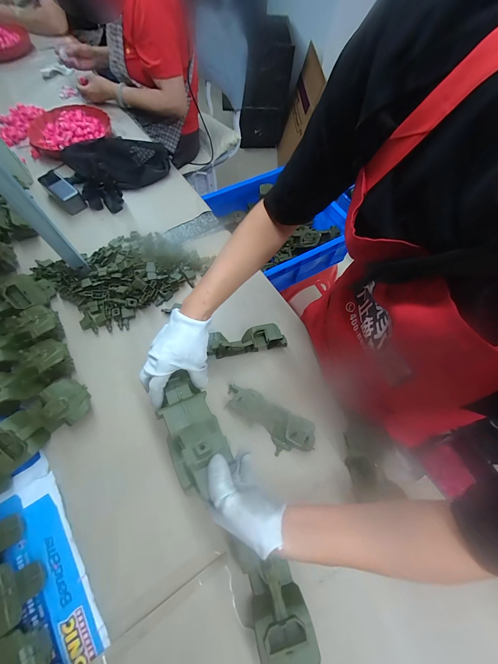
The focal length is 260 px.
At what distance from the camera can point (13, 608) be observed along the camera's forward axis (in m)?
0.357

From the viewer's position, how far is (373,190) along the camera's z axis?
0.759ft

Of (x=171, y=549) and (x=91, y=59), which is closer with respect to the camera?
(x=171, y=549)

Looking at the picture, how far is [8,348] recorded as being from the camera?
1.683 feet

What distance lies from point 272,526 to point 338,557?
0.242 ft

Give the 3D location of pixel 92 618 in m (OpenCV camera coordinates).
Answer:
(-0.235, 0.429, 0.394)

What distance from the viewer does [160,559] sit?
42.9cm

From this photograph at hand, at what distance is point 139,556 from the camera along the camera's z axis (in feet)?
1.415

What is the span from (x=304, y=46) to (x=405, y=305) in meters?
2.127

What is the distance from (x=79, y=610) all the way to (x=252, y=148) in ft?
7.659

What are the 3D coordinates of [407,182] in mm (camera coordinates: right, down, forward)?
(120, -113, 200)

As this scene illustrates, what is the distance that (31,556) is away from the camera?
1.378 feet

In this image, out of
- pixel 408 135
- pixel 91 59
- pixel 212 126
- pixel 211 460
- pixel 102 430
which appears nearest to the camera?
pixel 408 135

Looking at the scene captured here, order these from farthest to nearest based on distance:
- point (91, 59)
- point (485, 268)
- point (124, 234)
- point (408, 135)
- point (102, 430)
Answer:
point (91, 59), point (124, 234), point (102, 430), point (408, 135), point (485, 268)

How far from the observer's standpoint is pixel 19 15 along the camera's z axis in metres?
1.243

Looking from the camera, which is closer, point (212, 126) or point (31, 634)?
point (31, 634)

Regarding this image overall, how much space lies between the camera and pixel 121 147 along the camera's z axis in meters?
0.767

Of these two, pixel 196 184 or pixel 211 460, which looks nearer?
pixel 211 460

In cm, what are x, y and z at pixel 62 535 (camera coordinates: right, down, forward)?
(-30.7, 33.6, 43.4)

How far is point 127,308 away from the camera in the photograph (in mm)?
585

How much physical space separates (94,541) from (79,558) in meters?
0.027

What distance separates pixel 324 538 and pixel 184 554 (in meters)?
0.273

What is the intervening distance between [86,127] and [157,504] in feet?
3.583
